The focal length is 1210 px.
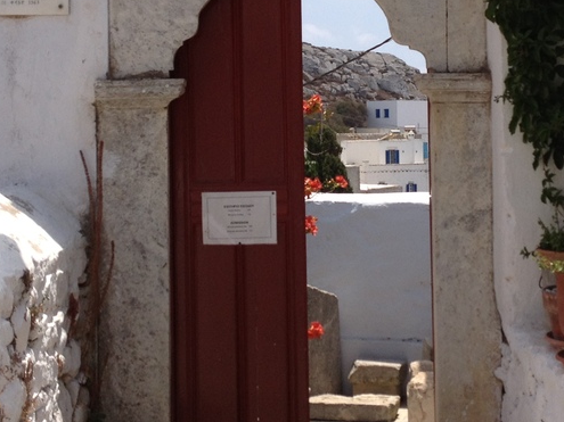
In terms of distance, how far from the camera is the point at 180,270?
541 centimetres

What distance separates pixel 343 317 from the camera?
9765mm

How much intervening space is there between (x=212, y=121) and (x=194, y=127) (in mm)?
87

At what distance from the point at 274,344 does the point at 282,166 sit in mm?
798

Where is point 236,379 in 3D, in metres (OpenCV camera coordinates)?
(-0.20, 0.75, 5.48)

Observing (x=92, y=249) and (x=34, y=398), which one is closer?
(x=34, y=398)

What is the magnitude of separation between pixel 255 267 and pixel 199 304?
296mm

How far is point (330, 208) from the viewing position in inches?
394

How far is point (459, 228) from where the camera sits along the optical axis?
5.19 metres

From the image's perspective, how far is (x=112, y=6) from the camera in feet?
16.9

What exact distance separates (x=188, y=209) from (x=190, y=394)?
82 centimetres

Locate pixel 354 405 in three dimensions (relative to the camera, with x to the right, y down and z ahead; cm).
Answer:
(48, 128, 805)

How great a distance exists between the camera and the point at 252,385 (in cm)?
549

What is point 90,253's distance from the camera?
517 cm

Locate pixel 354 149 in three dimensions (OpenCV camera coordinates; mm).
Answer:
(1334, -1128, 22049)

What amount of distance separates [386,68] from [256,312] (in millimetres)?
25302

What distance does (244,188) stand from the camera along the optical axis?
541cm

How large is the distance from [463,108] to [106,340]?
5.98 feet

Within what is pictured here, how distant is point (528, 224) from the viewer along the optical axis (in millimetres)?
4910

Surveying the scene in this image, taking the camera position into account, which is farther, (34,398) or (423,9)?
(423,9)
